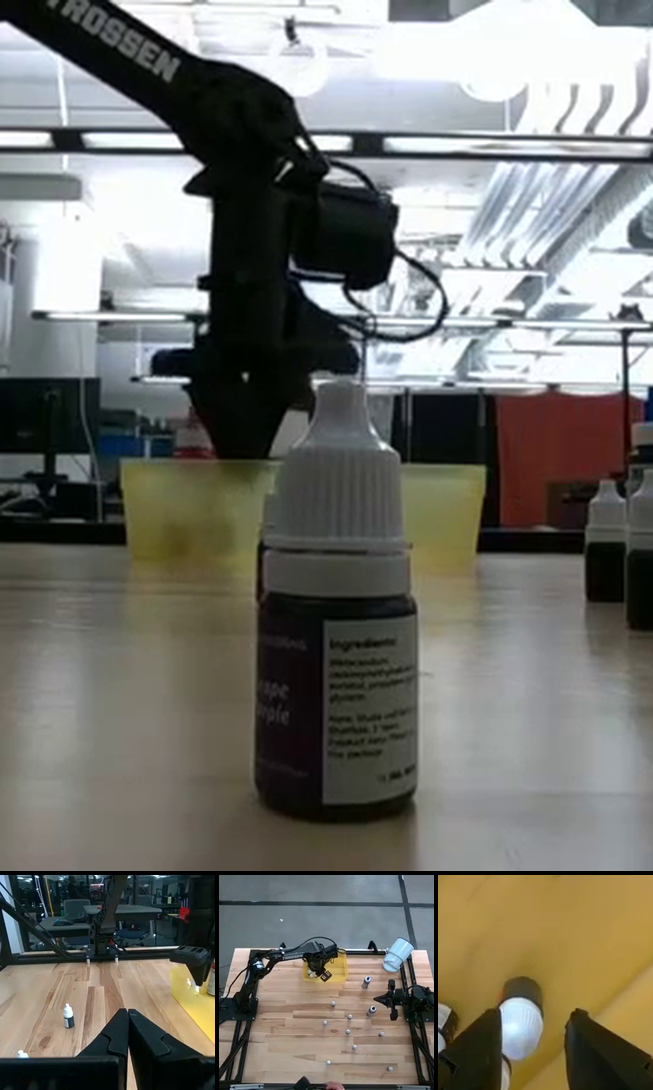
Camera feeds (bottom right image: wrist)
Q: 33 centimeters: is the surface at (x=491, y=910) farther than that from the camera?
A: Nope
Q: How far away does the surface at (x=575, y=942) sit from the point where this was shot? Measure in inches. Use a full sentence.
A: In this image, the depth of the surface at (x=575, y=942) is roughly 6.2 inches.
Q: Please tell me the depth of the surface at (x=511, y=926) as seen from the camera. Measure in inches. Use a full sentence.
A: The surface at (x=511, y=926) appears at a camera distance of 6.1 inches.
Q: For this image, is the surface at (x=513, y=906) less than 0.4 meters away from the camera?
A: Yep
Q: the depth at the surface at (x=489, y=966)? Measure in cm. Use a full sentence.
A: From the viewpoint of this photo, the surface at (x=489, y=966) is 16.1 centimeters away.
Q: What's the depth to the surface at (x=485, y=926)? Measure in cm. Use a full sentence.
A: From the lens, the surface at (x=485, y=926) is about 15.6 centimeters away.
